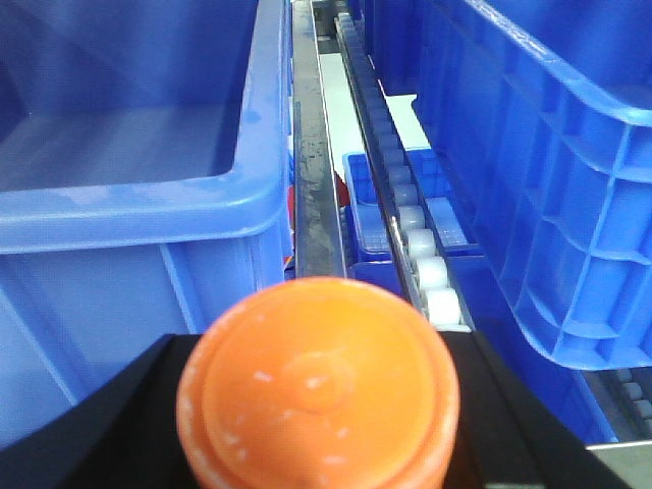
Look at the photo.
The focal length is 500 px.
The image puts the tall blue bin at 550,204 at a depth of 0.282 metres.
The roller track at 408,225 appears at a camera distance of 0.437 metres.
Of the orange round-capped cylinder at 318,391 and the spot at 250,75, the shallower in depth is the orange round-capped cylinder at 318,391.
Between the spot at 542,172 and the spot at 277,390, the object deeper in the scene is the spot at 542,172.
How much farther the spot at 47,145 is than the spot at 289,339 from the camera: 0.462 metres.
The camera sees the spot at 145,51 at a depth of 0.558 metres.
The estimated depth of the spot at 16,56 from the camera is 0.552 metres.
